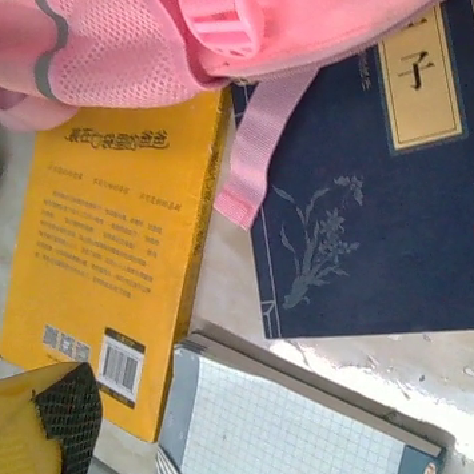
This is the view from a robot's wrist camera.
[request] Does nudging the navy book toward the left edge of the picture mean closing in on the grid notebook sideways?
[reply] Yes
[request] Would shifting the navy book to the right, in the camera's view, reduce its clearance from the grid notebook?
[reply] No
